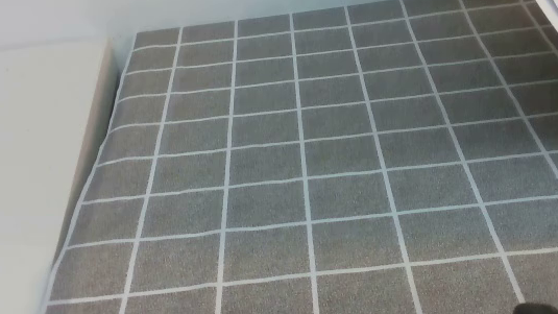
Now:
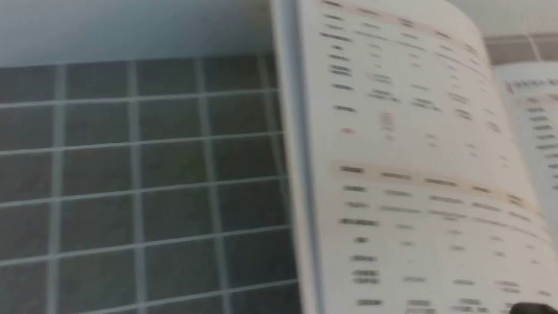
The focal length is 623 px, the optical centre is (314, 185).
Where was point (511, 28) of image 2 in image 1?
out of view
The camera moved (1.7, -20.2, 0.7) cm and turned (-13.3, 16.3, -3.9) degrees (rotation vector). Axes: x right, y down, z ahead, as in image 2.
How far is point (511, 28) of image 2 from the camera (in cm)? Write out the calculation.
Match in image 1: out of view, so can't triangulate
Depth by eye: about 55.7 cm
